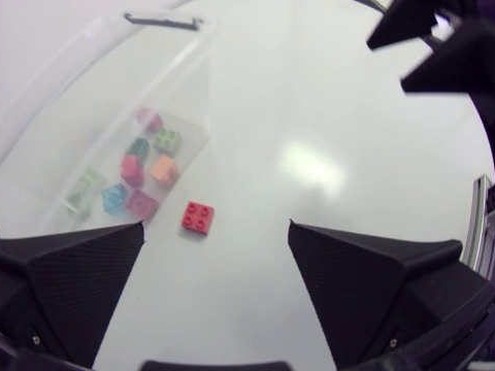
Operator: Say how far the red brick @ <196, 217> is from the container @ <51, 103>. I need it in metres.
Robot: Looks like 0.230 metres.
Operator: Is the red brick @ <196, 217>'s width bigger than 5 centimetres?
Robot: No
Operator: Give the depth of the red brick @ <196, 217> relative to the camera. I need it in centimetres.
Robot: Somewhere near 27.2 centimetres.
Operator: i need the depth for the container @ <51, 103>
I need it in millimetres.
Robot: About 227 millimetres.
